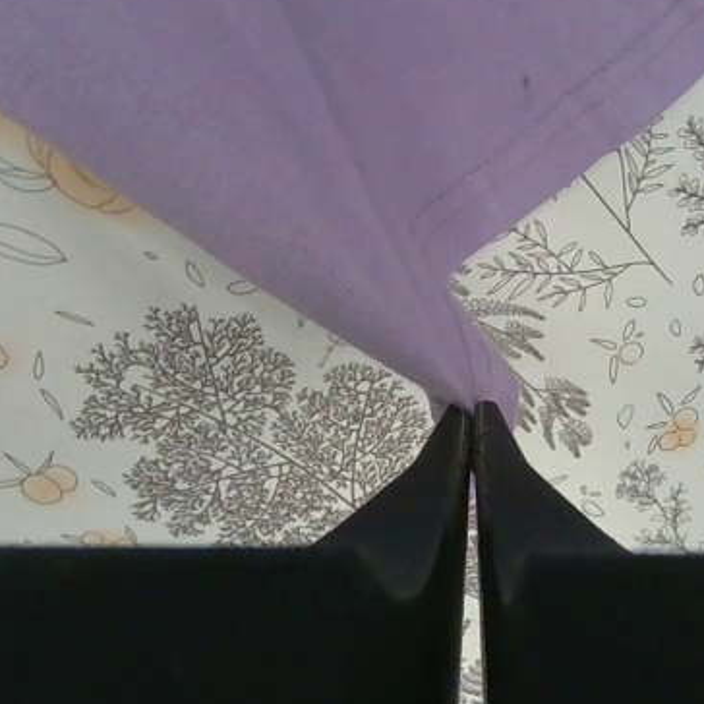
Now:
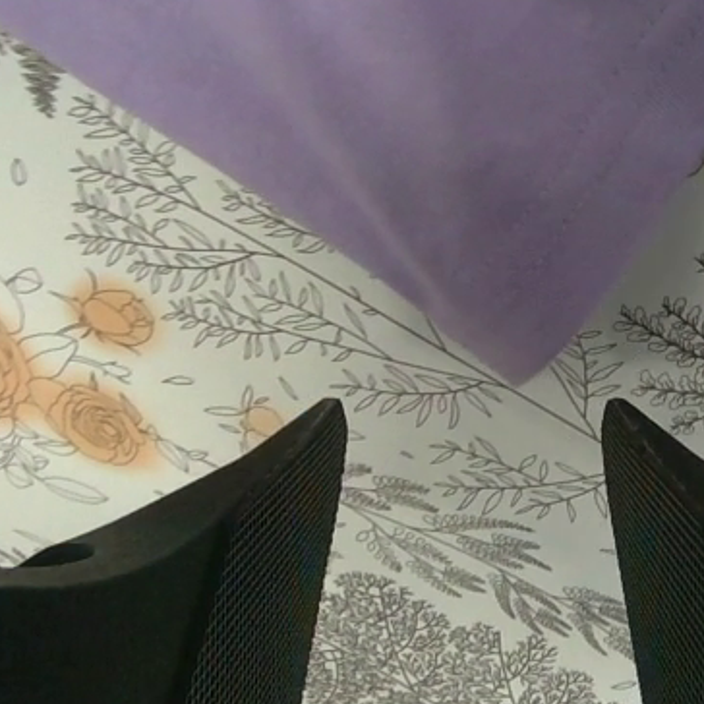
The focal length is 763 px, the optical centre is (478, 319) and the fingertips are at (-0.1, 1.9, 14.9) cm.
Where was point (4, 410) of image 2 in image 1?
out of view
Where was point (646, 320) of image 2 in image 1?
[701, 131]
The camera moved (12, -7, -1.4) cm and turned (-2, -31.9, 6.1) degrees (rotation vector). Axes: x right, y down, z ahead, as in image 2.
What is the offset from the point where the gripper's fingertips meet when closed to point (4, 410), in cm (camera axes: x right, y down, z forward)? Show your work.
In image 1: out of view, so can't triangulate
Depth by eye ~ 21.3 cm
Right of the camera ~ -13.4 cm
Down from the camera ~ 2.6 cm
From the fingertips = (right, down, depth) - fingertips = (-13.4, 2.6, 21.3) - (-0.1, 1.9, 14.9) = (-13.3, 0.7, 6.4) cm
If I closed now, would that point be between the fingertips? no
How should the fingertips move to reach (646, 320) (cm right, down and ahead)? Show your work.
In image 1: (701, 131)
Lens distortion: small
Without the rotation = (701, 131) rotated by (2, 31.9, -6.1) degrees = (1298, -48)
Parallax in x = 1298 - 646 = 652 px
Pixels from centre = 1298 - 478 = 820 px
Depth = (focal length * move right - pixels from centre * move ahead) / parallax = (763 * 12 - 820 * (-1.4)) / 652 = (9156 - (-1148)) / 652 = 10304 / 652 = 15.8 cm
Right of the camera = (x - centre x) * depth / focal length = (646 - 478) * 15.8 / 763 = 3.5 cm
Down from the camera = (y - centre y) * depth / focal length = (320 - 319) * 15.8 / 763 = 0.0 cm
From the fingertips = (right, down, depth) - fingertips = (3.5, 0.0, 15.8) - (-0.1, 1.9, 14.9) = (3.6, -1.9, 0.9) cm
If I closed now, would that point be between the fingertips? no
